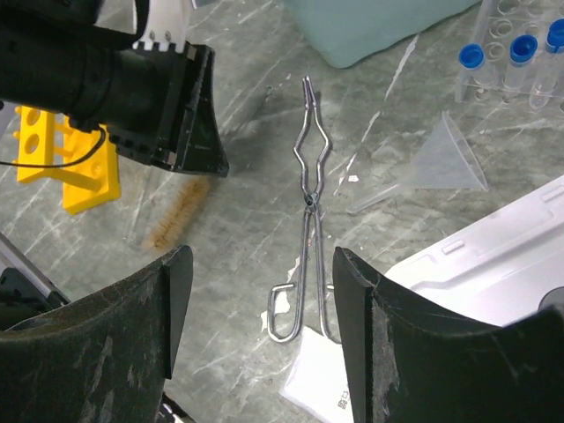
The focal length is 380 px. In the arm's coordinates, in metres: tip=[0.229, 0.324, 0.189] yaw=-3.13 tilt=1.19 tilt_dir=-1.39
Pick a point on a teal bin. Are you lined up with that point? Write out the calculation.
Teal bin: pixel (351, 28)
Spot straight below the gripper: (359, 290)
Gap right in the picture: about 0.019 m (as if seen from straight overhead; perspective puts the point's pixel left of the landing spot)
Gap up in the picture: about 0.192 m
Picture right, in the arm's axes = (cos(yaw), sin(yaw)) = (cos(-3.13), sin(-3.13)) = (-1.000, -0.012)
Picture up, in the arm's axes = (-sin(yaw), cos(yaw)) = (0.012, -1.000)
Move = gap right * picture right + gap up * picture up = 0.019 * (-1.000, -0.012) + 0.192 * (0.012, -1.000) = (-0.017, -0.192) m
Target = tip + move = (0.229, 0.324) + (-0.017, -0.192) = (0.212, 0.132) m
Length of the move = sqrt((-0.017)^2 + (-0.192)^2) = 0.193 m
Lined up (within 0.02 m)? 0.193 >= 0.02, so no
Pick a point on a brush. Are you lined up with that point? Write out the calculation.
Brush: pixel (161, 241)
Spot straight below the gripper: (359, 290)
Gap right in the picture: about -0.201 m
Gap up in the picture: about 0.054 m
Picture right, in the arm's axes = (cos(yaw), sin(yaw)) = (cos(-3.13), sin(-3.13)) = (-1.000, -0.012)
Picture up, in the arm's axes = (-sin(yaw), cos(yaw)) = (0.012, -1.000)
Move = gap right * picture right + gap up * picture up = -0.201 * (-1.000, -0.012) + 0.054 * (0.012, -1.000) = (0.202, -0.052) m
Target = tip + move = (0.229, 0.324) + (0.202, -0.052) = (0.431, 0.272) m
Length of the move = sqrt(0.202^2 + (-0.052)^2) = 0.209 m
Lined up (within 0.02 m)? 0.209 >= 0.02, so no
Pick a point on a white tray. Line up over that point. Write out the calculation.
White tray: pixel (561, 240)
Spot straight below the gripper: (359, 290)
Gap right in the picture: about 0.137 m
Gap up in the picture: about 0.026 m
Picture right, in the arm's axes = (cos(yaw), sin(yaw)) = (cos(-3.13), sin(-3.13)) = (-1.000, -0.012)
Picture up, in the arm's axes = (-sin(yaw), cos(yaw)) = (0.012, -1.000)
Move = gap right * picture right + gap up * picture up = 0.137 * (-1.000, -0.012) + 0.026 * (0.012, -1.000) = (-0.137, -0.028) m
Target = tip + move = (0.229, 0.324) + (-0.137, -0.028) = (0.092, 0.296) m
Length of the move = sqrt((-0.137)^2 + (-0.028)^2) = 0.140 m
Lined up to begin with (within 0.02 m)? 0.140 >= 0.02, so no
